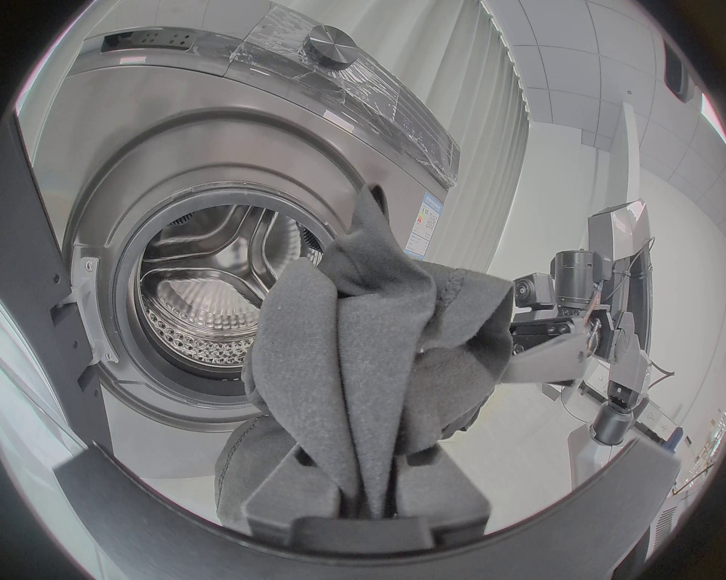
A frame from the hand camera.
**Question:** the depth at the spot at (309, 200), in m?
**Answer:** ~0.208m

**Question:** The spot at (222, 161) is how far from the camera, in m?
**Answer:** ~0.139m

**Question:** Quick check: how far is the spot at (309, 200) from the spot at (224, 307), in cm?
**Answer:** ~41.4cm

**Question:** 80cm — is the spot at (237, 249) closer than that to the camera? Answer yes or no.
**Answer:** Yes

